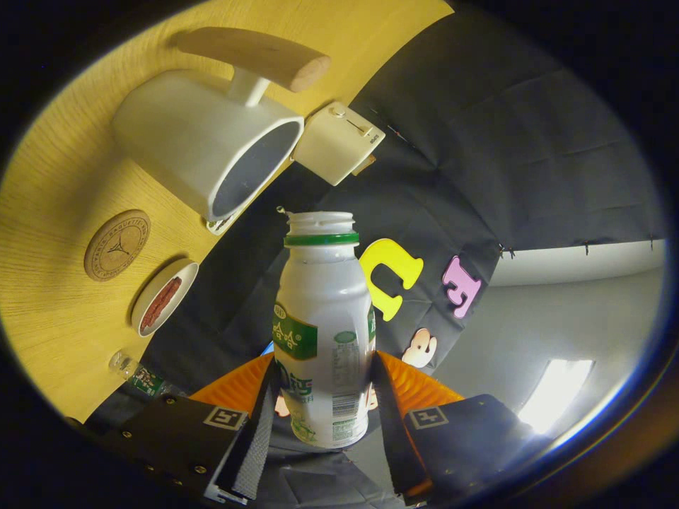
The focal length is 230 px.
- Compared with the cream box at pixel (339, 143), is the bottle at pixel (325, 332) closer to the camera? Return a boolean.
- true
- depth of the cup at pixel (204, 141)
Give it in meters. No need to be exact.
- 0.07 meters
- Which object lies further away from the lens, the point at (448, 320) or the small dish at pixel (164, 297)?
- the point at (448, 320)
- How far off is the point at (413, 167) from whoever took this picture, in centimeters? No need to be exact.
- 111 centimeters
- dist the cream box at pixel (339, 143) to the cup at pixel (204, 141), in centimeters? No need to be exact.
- 48 centimeters
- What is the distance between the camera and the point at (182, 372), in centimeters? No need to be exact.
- 65 centimeters
